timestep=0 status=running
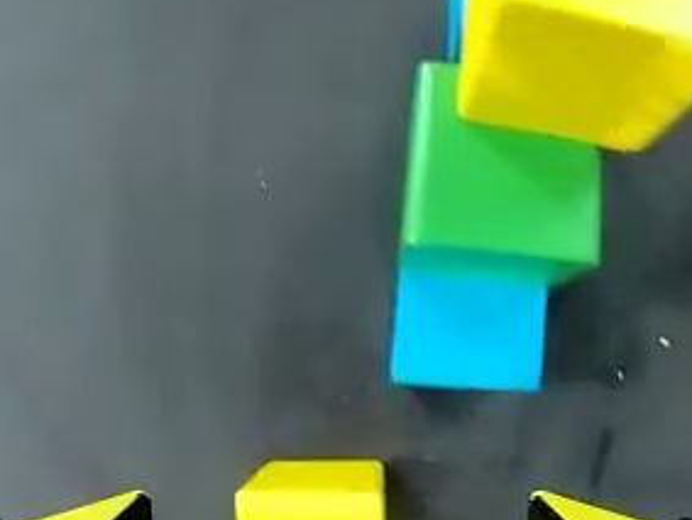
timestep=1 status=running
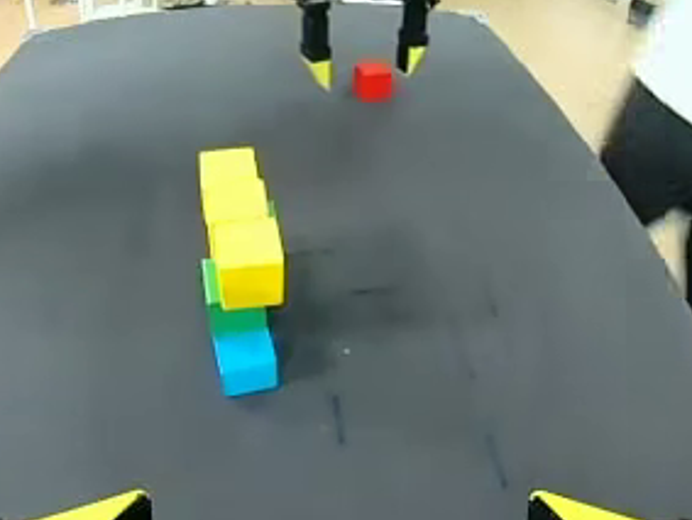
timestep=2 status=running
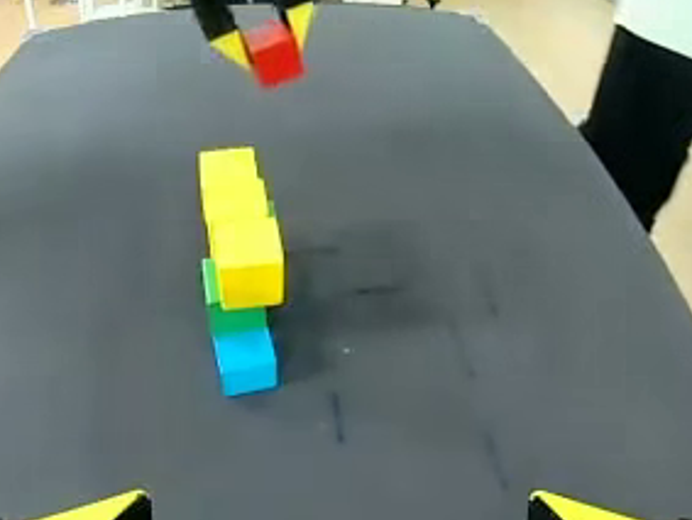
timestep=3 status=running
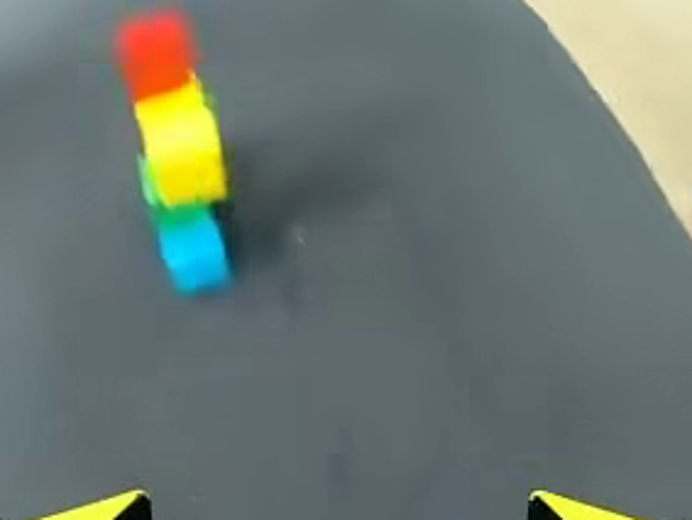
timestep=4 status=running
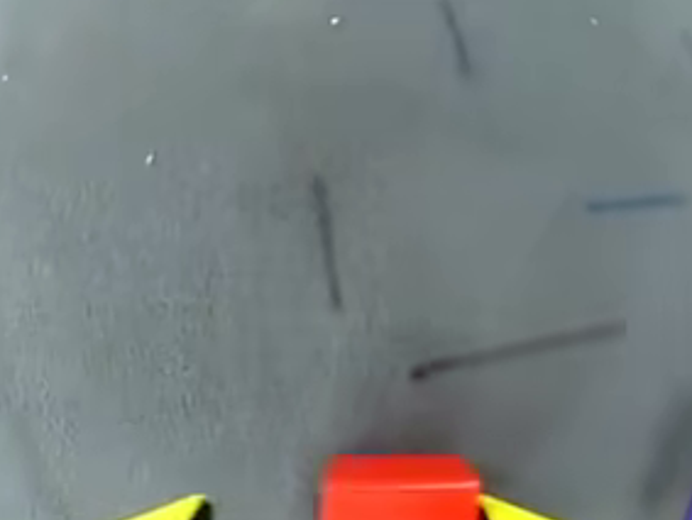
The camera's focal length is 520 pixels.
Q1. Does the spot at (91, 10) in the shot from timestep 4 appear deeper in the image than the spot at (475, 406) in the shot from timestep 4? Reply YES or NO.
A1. YES

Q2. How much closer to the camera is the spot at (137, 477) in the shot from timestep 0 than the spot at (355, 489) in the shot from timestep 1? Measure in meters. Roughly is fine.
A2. 0.12

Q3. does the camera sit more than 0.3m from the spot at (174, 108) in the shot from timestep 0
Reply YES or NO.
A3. NO

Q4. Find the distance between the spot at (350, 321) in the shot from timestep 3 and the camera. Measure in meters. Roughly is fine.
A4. 0.27

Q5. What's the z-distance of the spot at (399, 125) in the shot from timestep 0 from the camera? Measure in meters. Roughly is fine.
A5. 0.14

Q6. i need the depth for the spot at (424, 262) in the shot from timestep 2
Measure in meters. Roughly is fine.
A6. 0.36

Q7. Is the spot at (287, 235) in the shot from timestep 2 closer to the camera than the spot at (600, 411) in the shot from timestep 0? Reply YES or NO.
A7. NO

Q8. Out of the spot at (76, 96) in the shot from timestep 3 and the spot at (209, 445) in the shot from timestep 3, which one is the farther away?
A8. spot at (76, 96) in the shot from timestep 3

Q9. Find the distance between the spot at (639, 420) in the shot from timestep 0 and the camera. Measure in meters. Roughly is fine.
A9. 0.12

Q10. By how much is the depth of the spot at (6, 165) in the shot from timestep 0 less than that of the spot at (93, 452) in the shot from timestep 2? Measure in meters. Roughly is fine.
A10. 0.09

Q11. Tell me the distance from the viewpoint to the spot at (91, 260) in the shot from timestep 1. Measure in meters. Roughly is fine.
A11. 0.34

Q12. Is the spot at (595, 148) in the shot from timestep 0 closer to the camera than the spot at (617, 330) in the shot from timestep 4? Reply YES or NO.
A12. YES

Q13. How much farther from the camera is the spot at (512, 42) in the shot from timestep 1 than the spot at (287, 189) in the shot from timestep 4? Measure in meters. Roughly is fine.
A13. 2.26

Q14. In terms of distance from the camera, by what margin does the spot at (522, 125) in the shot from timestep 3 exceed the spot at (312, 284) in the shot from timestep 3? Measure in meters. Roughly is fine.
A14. 0.08

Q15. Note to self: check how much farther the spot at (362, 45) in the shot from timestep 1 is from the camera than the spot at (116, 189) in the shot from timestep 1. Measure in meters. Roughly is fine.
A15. 0.21

